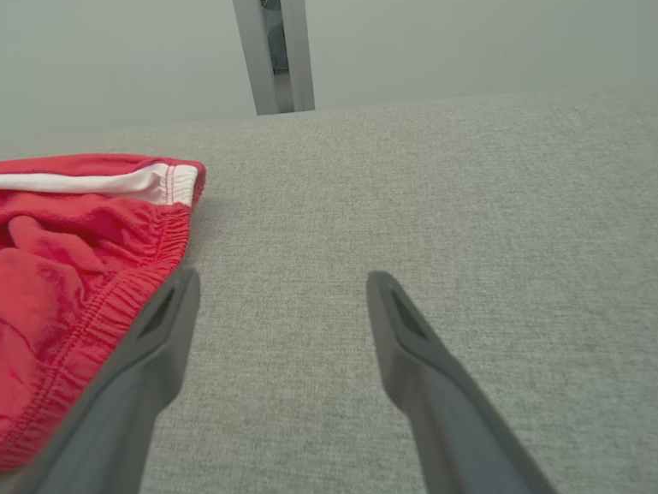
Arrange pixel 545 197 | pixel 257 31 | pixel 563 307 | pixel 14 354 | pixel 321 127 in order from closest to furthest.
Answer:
pixel 14 354 < pixel 563 307 < pixel 545 197 < pixel 321 127 < pixel 257 31

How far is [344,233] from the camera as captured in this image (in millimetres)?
218

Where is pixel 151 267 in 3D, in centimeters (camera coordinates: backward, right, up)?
(-18.5, -8.1, -1.0)

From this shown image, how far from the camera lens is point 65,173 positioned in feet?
0.669

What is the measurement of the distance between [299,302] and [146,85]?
1.988 feet

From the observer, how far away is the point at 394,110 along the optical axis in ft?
1.124

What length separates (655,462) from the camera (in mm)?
136

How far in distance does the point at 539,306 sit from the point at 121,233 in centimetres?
19.3

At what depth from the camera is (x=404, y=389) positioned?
8.6 cm

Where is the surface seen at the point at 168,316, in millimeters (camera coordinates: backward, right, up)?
(-86, -34, -15)

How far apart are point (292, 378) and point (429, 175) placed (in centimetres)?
15.0

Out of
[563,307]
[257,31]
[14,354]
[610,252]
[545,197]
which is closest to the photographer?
[14,354]

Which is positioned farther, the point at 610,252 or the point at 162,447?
the point at 610,252

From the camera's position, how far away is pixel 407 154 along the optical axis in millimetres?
275

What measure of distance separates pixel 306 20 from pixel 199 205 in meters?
0.443

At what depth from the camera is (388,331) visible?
0.298ft

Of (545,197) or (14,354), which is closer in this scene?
(14,354)

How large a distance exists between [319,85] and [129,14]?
296 mm

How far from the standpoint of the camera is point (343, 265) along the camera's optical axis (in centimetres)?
19.9

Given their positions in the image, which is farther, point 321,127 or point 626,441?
point 321,127

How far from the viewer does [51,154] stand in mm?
337

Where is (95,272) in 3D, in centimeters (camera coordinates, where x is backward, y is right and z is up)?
(-16.2, -9.6, -1.1)
